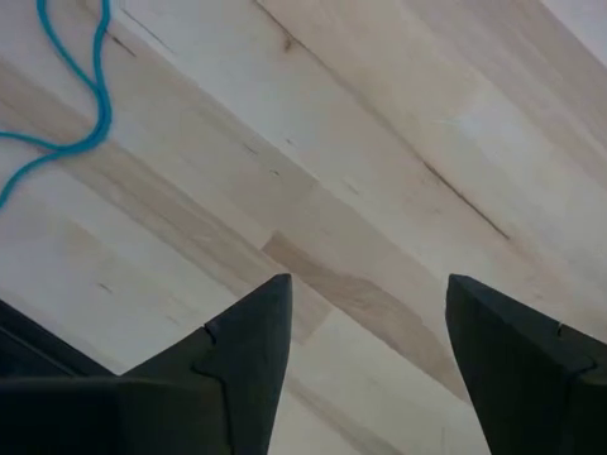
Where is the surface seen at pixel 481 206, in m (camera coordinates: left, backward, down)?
(-0.090, -0.201, -0.011)

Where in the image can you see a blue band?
(101, 118)

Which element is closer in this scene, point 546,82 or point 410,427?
point 546,82

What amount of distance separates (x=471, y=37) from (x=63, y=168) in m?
0.201

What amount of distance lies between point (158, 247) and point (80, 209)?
0.040 metres

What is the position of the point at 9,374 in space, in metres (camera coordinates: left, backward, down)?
(0.146, -0.216, 0.073)

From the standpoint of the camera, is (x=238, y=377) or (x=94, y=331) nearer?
(x=238, y=377)

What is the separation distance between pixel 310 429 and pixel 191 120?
0.170 metres

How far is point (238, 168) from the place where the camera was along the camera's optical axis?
199 millimetres

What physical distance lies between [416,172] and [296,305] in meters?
0.090

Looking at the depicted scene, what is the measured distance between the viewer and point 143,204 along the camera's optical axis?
0.203 meters

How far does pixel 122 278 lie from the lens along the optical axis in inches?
8.22

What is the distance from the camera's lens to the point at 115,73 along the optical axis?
19.3 cm

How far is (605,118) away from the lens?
192mm

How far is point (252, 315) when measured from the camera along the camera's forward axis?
0.263 feet

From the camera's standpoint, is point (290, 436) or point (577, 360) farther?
point (290, 436)

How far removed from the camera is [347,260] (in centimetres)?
20.6

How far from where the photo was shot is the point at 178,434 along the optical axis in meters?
0.045
